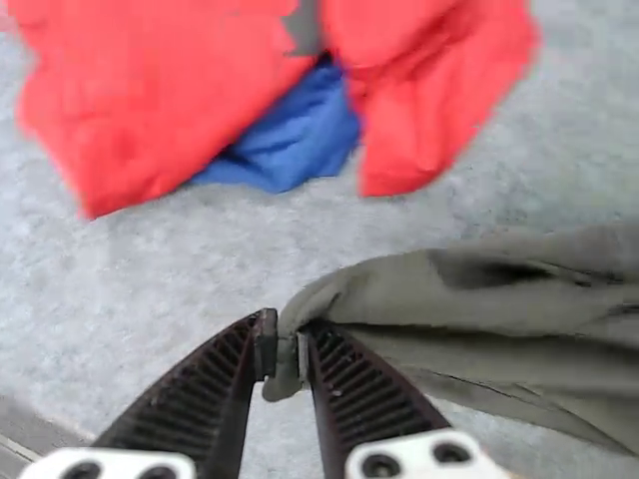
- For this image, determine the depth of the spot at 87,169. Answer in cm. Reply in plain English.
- 17.9 cm.
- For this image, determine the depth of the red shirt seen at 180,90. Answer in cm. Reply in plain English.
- 16.9 cm.
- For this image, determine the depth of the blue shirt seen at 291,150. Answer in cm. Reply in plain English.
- 19.6 cm.
